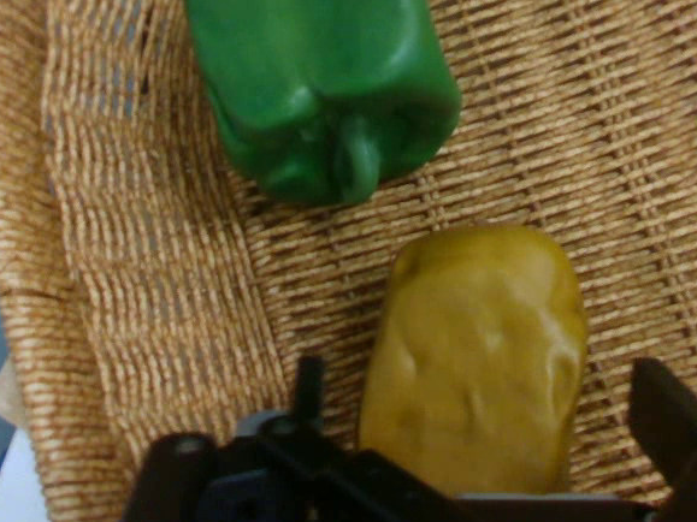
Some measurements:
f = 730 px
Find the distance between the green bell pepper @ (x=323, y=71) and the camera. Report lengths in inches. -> 6.9 inches from the camera.
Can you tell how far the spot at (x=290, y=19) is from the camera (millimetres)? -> About 178 millimetres from the camera.
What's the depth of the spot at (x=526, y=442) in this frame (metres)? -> The depth is 0.169 metres.
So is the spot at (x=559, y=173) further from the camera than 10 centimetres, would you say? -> yes
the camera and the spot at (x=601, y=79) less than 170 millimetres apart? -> no
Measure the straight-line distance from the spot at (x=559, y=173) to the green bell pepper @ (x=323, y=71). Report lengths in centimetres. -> That's roughly 8.9 centimetres.
